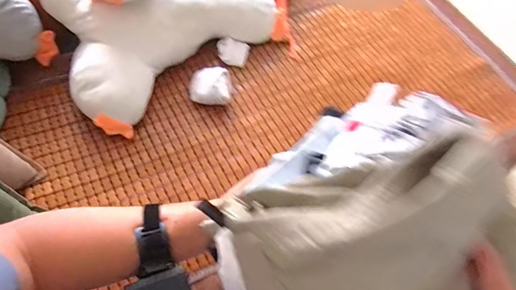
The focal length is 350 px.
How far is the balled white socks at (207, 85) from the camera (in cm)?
77.3
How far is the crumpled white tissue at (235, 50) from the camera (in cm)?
84.1
